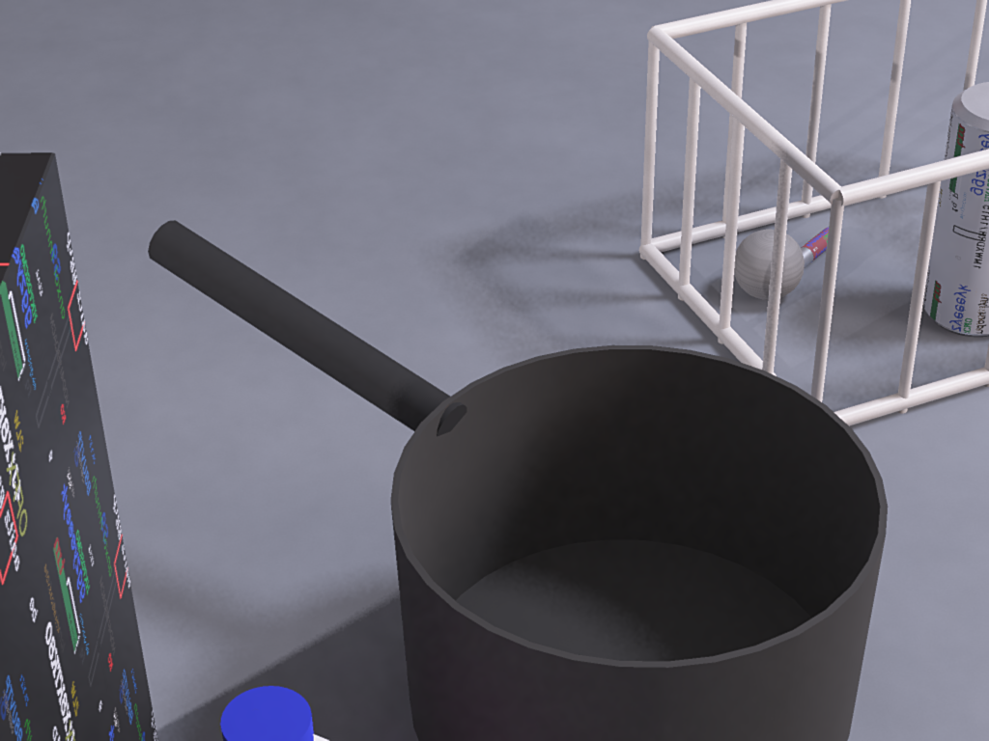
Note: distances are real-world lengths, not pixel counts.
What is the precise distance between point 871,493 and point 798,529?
0.266ft

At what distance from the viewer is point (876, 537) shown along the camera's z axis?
2.475 feet

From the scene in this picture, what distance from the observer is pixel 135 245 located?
1.133 meters

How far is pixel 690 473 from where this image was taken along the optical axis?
2.888 ft

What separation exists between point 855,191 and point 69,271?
1.350ft

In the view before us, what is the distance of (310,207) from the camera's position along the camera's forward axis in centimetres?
116.5

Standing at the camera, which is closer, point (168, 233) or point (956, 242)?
point (168, 233)

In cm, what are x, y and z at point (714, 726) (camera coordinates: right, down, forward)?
(8.3, 13.4, 71.3)

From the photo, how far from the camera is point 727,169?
1.103 metres

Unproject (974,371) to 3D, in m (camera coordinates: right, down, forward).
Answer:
(0.253, 0.001, 1.003)

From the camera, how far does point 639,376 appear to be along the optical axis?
0.855 m

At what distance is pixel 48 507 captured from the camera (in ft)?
1.950

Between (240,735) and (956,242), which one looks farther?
(956,242)

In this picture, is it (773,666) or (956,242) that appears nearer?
(773,666)

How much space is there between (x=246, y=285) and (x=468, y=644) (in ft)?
0.730

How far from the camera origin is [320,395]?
101.3cm

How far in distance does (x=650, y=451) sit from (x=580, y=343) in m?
0.178

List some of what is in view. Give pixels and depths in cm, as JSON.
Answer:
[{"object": "pot", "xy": [607, 535], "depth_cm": 90.9}]
